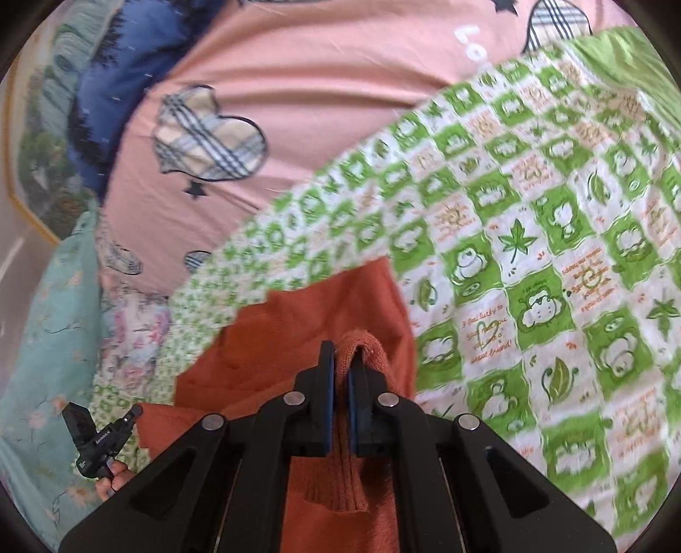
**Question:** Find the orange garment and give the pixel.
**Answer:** column 307, row 323

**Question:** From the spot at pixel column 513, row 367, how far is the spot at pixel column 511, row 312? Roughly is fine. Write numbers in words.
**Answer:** four centimetres

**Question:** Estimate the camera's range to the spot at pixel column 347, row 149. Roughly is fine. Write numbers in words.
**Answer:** thirty-two centimetres

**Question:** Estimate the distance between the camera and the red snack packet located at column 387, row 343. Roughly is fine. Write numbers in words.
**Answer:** can't see any red snack packet

